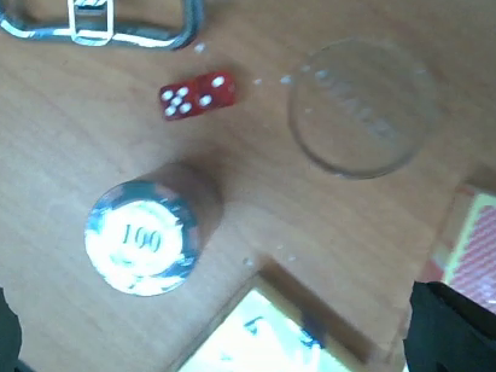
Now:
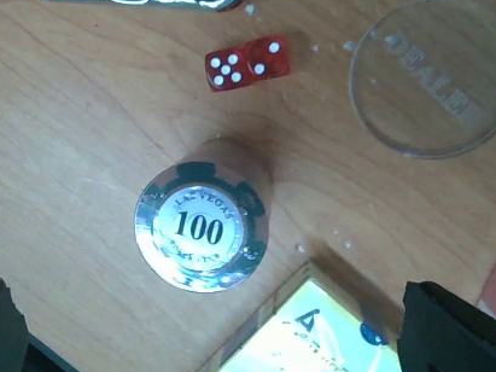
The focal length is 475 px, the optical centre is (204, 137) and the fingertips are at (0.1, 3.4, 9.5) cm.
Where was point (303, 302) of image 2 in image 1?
[248, 310]
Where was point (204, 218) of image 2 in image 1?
[146, 230]
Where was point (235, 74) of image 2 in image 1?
[185, 105]
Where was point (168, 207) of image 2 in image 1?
[114, 220]
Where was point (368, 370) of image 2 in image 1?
out of view
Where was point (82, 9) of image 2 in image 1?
[52, 48]
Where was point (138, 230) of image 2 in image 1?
[88, 240]
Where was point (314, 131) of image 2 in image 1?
[258, 155]
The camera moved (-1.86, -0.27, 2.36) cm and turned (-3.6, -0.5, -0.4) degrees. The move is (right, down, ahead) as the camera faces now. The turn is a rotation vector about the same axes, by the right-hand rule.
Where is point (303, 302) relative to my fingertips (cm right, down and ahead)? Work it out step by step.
Same point in image 1: (248, 310)
Lens distortion: small
With the camera's turn undone = (248, 310) rotated by (3.6, 0.5, 0.4) degrees = (250, 277)
Disparity in x = 250 - 303 = -53 px
Pixels from centre = 250 - 204 = 46 px
Depth = (focal length × move right - pixels from centre × move ahead) / disparity = (475 × (-1.86) - 46 × 2.36) / (-53) = (-883.5 - 108.56) / (-53) = -992.06 / (-53) = 18.7 cm
Right of the camera = (x - centre x) × depth / focal length = (303 - 204) × 18.7 / 475 = 3.9 cm
Down from the camera = (y - centre y) × depth / focal length = (302 - 137) × 18.7 / 475 = 6.5 cm
From the fingertips = (right, down, depth) - fingertips = (3.9, 6.5, 18.7) - (0.1, 3.4, 9.5) = (3.8, 3.1, 9.2) cm
Would the fingertips close on that exact spot? no
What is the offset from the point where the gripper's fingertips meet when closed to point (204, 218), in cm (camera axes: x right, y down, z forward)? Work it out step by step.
Same point in image 1: (146, 230)
Lens distortion: small
With the camera's turn undone = (146, 230) rotated by (3.6, 0.5, 0.4) degrees = (150, 199)
Disparity in x = 150 - 204 = -54 px
Pixels from centre = 150 - 204 = -54 px
Depth = (focal length × move right - pixels from centre × move ahead) / disparity = (475 × (-1.86) - (-54) × 2.36) / (-54) = (-883.5 - (-127.44)) / (-54) = -756.06 / (-54) = 14.0 cm
Right of the camera = (x - centre x) × depth / focal length = (204 - 204) × 14.0 / 475 = 0.0 cm
Down from the camera = (y - centre y) × depth / focal length = (218 - 137) × 14.0 / 475 = 2.4 cm
From the fingertips = (right, down, depth) - fingertips = (0.0, 2.4, 14.0) - (0.1, 3.4, 9.5) = (-0.1, -1.0, 4.5) cm
Would the fingertips close on that exact spot? no
